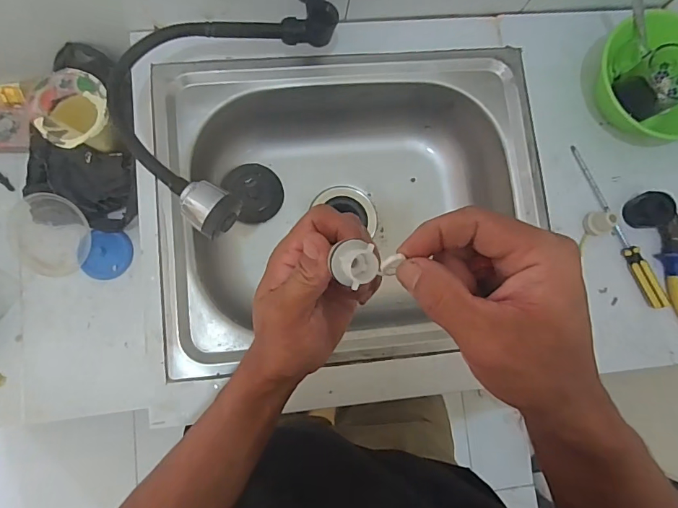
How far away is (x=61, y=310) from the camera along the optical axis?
618mm

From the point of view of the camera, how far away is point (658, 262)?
60.2cm

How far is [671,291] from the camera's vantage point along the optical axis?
591mm

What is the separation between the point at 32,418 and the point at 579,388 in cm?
68.6

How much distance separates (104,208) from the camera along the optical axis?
0.624 metres

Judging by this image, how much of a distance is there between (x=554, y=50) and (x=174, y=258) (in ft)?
1.943

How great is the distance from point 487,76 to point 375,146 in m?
0.183

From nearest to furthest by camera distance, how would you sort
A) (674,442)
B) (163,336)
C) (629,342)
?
1. (163,336)
2. (629,342)
3. (674,442)

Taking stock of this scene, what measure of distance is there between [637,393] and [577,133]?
470 mm

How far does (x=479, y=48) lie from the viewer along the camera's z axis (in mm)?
619

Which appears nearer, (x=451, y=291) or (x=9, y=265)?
(x=451, y=291)

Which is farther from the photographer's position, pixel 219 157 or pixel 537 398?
pixel 219 157

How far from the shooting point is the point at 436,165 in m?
0.690

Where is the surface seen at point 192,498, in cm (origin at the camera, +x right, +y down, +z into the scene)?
(-10.6, 17.7, 30.9)

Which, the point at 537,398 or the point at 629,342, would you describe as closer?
the point at 537,398

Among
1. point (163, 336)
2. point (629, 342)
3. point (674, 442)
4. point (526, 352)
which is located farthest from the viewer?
point (674, 442)

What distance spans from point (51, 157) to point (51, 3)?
0.247 metres

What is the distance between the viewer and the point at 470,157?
0.656 m

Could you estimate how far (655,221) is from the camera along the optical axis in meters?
0.565

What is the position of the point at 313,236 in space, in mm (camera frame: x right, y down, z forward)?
(-16, -10, 259)

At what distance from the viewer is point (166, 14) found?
539mm

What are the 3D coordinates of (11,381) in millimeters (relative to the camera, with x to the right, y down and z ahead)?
(-471, 183, 602)

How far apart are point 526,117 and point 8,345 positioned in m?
0.796
